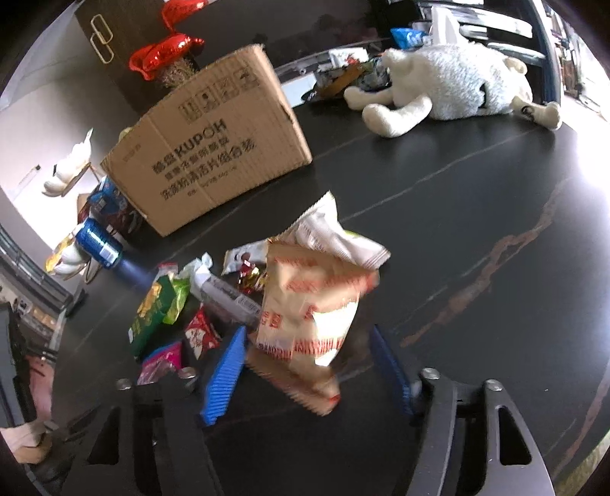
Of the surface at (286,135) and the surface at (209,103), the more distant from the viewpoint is the surface at (286,135).
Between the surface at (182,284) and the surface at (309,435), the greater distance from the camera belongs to the surface at (182,284).
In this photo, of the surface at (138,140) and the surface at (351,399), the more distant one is the surface at (138,140).
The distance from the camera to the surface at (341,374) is 120 mm.
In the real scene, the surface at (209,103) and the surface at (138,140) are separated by 90 mm, point to point.
